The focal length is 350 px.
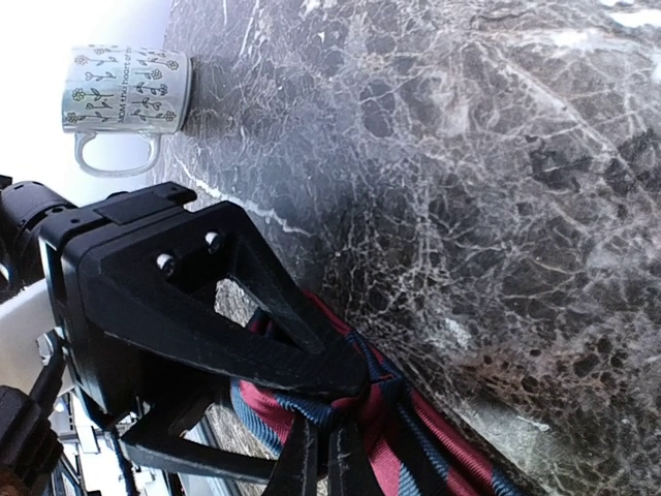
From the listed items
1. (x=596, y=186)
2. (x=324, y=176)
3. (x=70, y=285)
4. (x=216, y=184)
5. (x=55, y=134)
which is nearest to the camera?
(x=596, y=186)

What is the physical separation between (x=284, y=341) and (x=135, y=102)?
26.4cm

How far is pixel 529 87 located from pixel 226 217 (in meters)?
0.099

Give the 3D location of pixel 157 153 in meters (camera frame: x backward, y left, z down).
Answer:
(-0.311, 0.159, -0.093)

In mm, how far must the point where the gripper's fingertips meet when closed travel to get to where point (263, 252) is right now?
59

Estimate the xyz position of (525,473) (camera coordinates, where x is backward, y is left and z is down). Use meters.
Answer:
(-0.062, -0.048, 0.053)

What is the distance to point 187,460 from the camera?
0.351 ft

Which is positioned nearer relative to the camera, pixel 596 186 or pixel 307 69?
pixel 596 186

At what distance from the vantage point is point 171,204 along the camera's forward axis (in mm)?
119

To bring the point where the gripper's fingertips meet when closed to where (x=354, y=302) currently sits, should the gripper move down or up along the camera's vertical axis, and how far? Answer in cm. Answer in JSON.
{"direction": "up", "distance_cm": 3.4}

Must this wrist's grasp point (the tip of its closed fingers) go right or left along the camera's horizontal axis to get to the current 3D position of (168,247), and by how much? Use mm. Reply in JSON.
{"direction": "left", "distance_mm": 46}

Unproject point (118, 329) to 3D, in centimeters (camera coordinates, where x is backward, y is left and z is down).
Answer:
(-8.1, 5.4, 2.1)

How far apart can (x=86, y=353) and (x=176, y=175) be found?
28.9cm

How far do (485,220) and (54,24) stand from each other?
2.277 ft

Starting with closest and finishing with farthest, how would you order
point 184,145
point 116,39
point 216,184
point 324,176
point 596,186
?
point 596,186 < point 324,176 < point 216,184 < point 184,145 < point 116,39

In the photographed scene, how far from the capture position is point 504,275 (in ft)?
0.230

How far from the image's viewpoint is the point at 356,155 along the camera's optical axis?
10.9cm

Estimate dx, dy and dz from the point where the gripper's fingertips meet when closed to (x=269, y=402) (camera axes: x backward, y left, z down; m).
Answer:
(-0.001, 0.015, -0.008)

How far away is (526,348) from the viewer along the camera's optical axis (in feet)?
0.215

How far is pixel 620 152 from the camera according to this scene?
0.047 metres

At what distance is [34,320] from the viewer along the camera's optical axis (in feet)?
0.320

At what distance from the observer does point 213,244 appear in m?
0.115

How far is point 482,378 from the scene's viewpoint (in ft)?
0.246

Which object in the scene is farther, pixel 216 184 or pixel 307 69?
pixel 216 184

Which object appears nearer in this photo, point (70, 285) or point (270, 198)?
point (70, 285)

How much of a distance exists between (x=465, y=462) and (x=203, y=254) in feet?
0.323

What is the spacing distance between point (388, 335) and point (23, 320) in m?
0.127
